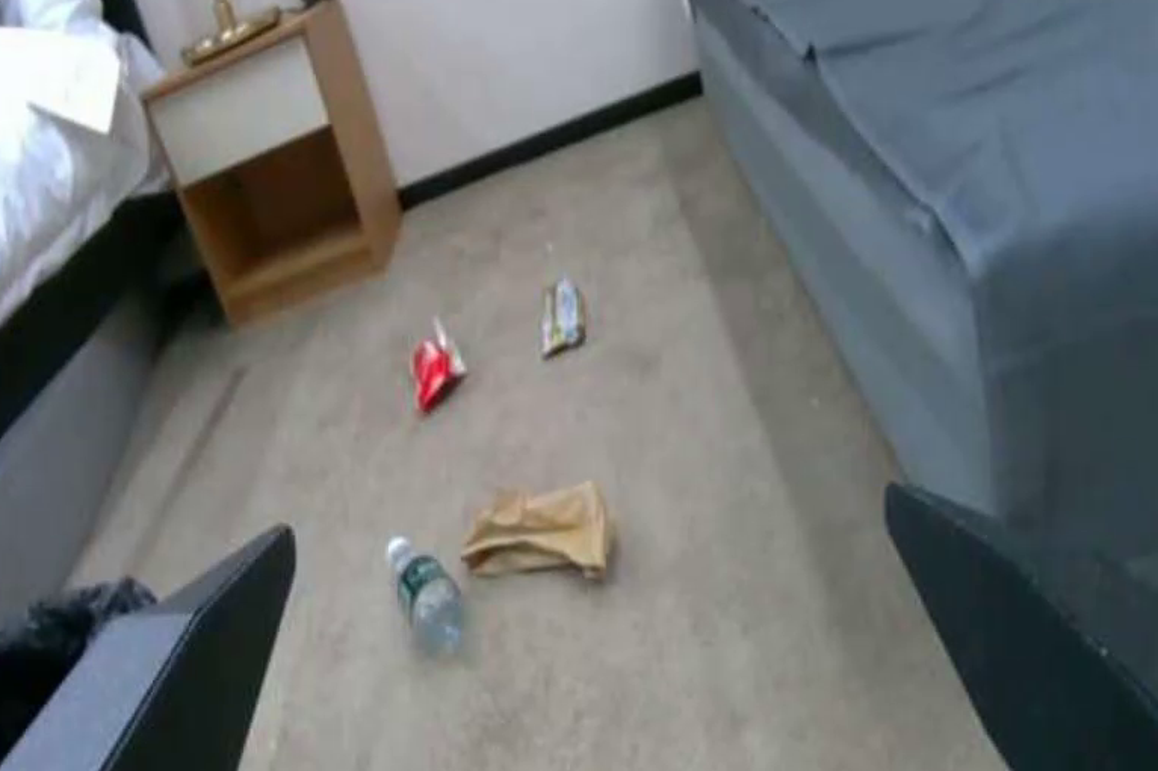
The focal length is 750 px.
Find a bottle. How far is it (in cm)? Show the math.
Position in the image: (425, 599)
Endpoints: (399, 603), (459, 583)
Size in pixels = √((459 − 399)² + (603 − 583)²) = 63 px
Real size ≈ 6.8 cm
Distance from the camera = focal length × real size / size in pixels = 750 × 6.8 / 63 = 81.0 cm
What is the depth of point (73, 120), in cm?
133.7
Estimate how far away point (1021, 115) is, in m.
0.545
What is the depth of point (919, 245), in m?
0.551
